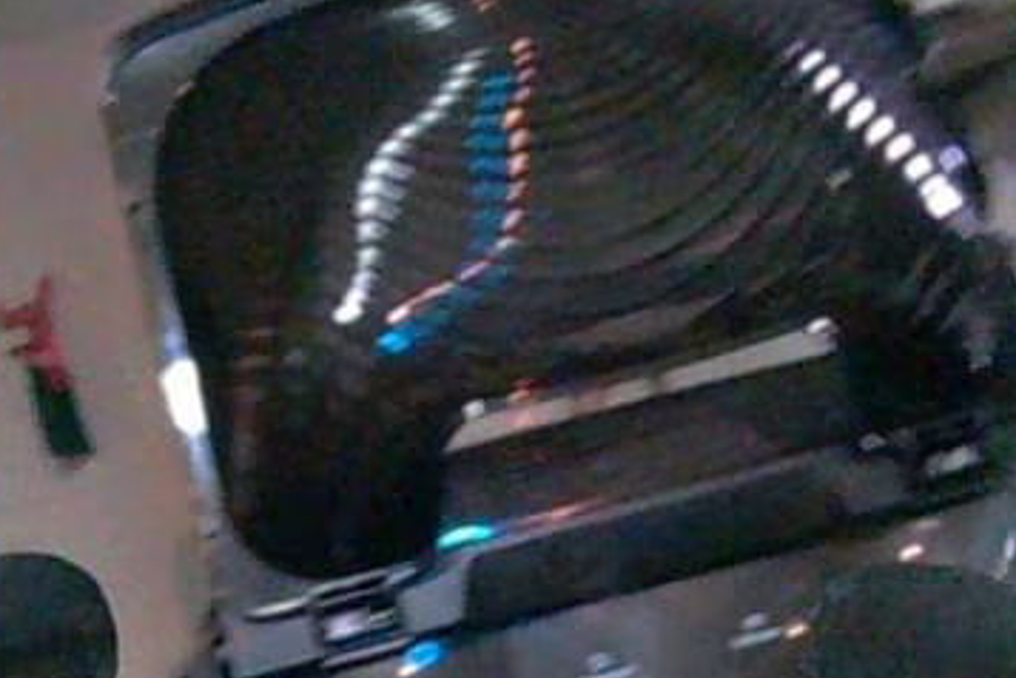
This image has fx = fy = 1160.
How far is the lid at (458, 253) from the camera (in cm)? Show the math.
Physical size ≈ 47.8 cm
Edge pixels: (166, 365), (908, 83)
Apparent size = √((908 − 166)² + (365 − 83)²) = 794 px
Depth = focal length × physical size ÷ apparent size = 1160 × 47.8 ÷ 794 = 69.8 cm
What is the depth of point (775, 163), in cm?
68.0
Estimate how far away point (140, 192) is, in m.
0.701
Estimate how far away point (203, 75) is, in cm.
69.5
